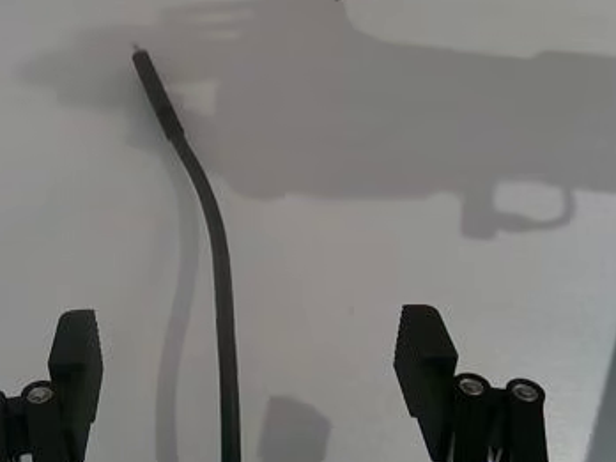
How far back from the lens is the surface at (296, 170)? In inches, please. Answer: Depth: 10.0 inches.
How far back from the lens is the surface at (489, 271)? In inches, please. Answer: Depth: 9.8 inches.
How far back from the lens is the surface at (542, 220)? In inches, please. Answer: Depth: 10.5 inches.
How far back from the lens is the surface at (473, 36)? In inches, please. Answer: Depth: 12.5 inches.
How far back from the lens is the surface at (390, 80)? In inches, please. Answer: Depth: 11.5 inches.
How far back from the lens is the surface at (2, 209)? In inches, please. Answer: Depth: 8.5 inches.
